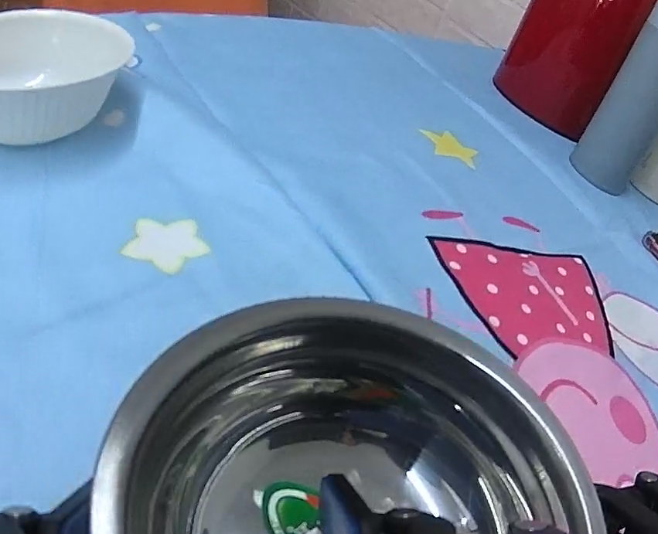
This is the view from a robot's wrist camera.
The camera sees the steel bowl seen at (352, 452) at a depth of 17.3 centimeters.
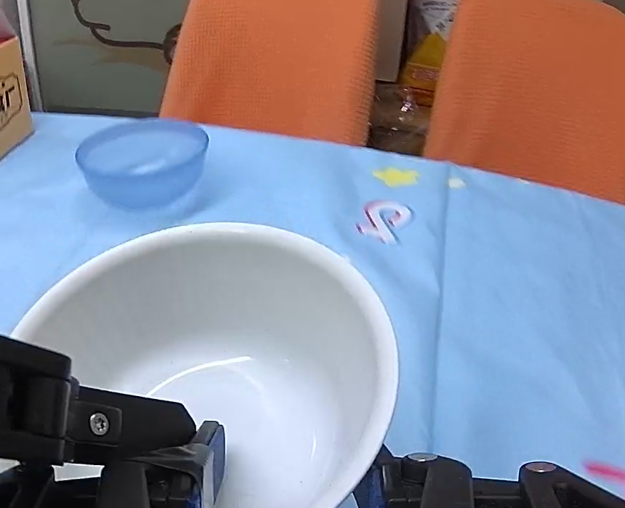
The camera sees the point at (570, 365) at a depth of 28.6 centimeters.
